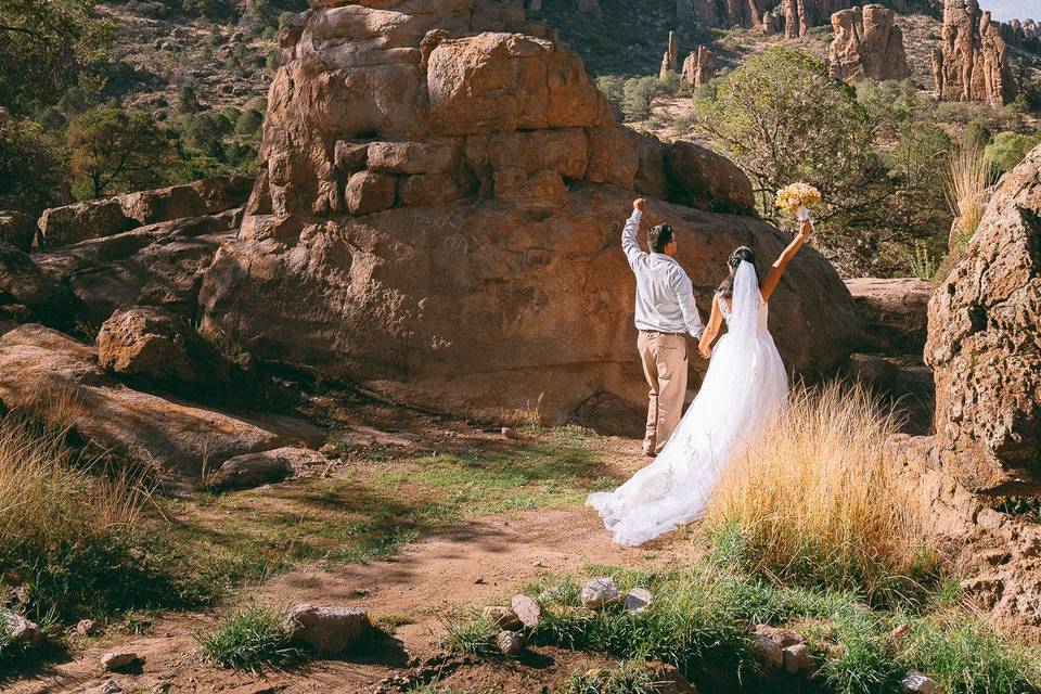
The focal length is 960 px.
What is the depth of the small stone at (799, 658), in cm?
410.5
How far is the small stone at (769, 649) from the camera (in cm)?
411.7
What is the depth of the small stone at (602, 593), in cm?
425.8
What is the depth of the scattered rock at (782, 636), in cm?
421.9
